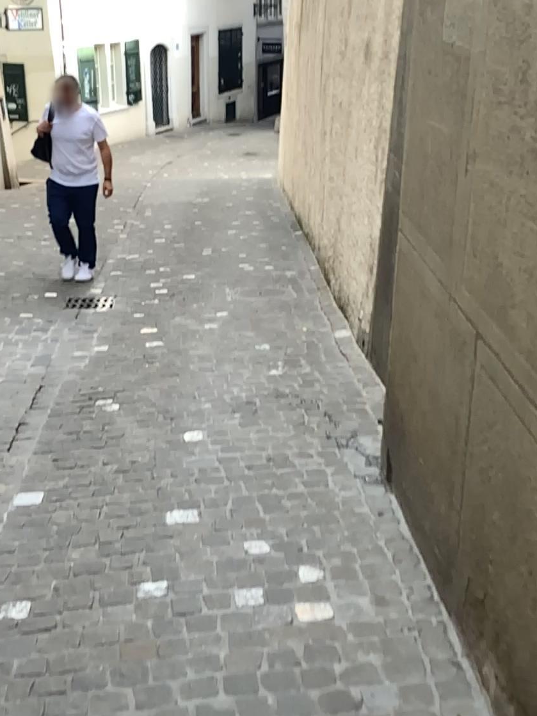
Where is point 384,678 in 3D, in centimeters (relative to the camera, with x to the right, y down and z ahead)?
(29, 80, 260)

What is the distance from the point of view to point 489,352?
98.7 inches

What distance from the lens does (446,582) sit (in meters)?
2.99

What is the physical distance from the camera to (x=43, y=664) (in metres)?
2.70

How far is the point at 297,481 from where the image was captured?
3.82 metres

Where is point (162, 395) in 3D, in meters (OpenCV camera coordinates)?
(-0.50, 0.18, 4.88)

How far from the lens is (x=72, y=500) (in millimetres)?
3719

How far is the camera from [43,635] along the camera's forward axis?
284cm

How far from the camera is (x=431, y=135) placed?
311 centimetres

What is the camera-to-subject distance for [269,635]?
9.19ft

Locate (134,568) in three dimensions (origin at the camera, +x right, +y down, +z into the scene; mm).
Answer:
(-419, 656, 3209)

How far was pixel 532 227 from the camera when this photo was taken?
214cm
